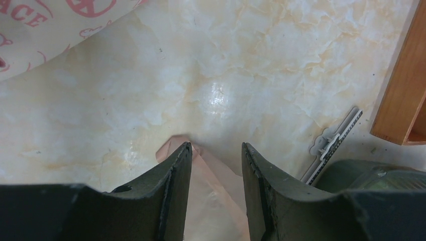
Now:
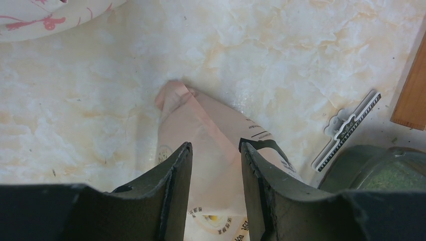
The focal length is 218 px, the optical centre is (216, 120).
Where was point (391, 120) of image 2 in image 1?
[371, 132]
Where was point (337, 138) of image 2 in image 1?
[323, 158]
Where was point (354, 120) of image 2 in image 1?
[339, 139]
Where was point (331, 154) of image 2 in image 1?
[317, 173]
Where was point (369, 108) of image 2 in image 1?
[352, 125]
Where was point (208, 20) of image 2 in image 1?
[187, 51]
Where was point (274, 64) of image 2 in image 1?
[260, 90]
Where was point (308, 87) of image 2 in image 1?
[294, 110]
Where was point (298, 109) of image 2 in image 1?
[284, 133]
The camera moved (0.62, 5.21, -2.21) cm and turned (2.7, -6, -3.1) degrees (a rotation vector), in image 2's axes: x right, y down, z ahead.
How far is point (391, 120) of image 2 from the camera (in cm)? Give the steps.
In image 1: (371, 132)
Lens distortion: small
Corrected for the turn = (371, 132) rotated by (-2.7, 6, 3.1) degrees = (408, 154)
Disparity in y = 154 − 120 = 34 px
Pixels from centre = 154 − 120 = 34 px
Depth = (focal length × move down − pixels from centre × move ahead) / disparity = (218 × 5.21 − 34 × (-2.21)) / 34 = (1135.78 − (-75.14)) / 34 = 1210.92 / 34 = 35.6 cm
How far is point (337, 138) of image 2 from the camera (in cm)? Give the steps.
In image 1: (323, 158)
Lens distortion: small
Corrected for the turn = (323, 158) rotated by (-2.7, 6, 3.1) degrees = (352, 178)
Disparity in y = 178 − 138 = 40 px
Pixels from centre = 178 − 120 = 58 px
Depth = (focal length × move down − pixels from centre × move ahead) / disparity = (218 × 5.21 − 58 × (-2.21)) / 40 = (1135.78 − (-128.18)) / 40 = 1263.96 / 40 = 31.6 cm
